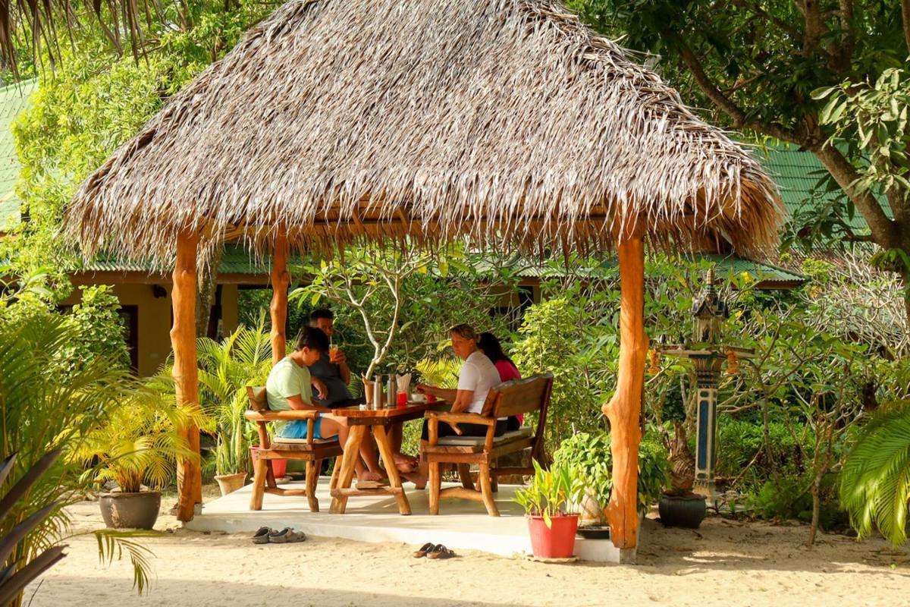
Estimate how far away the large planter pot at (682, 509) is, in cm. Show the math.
Edges: (658, 511), (706, 511)
Physical span ≈ 36.8 cm
Span in the image = 706 - 658 = 48 px
Focal length ≈ 1050 px
Distance from the camera = focal length * physical span / span in the image = 1050 * 36.8 / 48 = 805.0 cm
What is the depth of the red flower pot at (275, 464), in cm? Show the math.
Edges: (249, 453), (287, 466)
Physical span ≈ 36.4 cm
Span in the image = sqrt((287 - 249)^2 + (466 - 453)^2) = 40 px
Distance from the camera = focal length * physical span / span in the image = 1050 * 36.4 / 40 = 955.5 cm
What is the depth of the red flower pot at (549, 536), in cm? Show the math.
Edges: (528, 534), (576, 534)
Physical span ≈ 30.6 cm
Span in the image = 576 - 528 = 48 px
Distance from the camera = focal length * physical span / span in the image = 1050 * 30.6 / 48 = 669.4 cm
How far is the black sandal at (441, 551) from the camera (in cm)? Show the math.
Edges: (426, 555), (455, 555)
Physical span ≈ 19.6 cm
Span in the image = 455 - 426 = 29 px
Distance from the camera = focal length * physical span / span in the image = 1050 * 19.6 / 29 = 709.7 cm
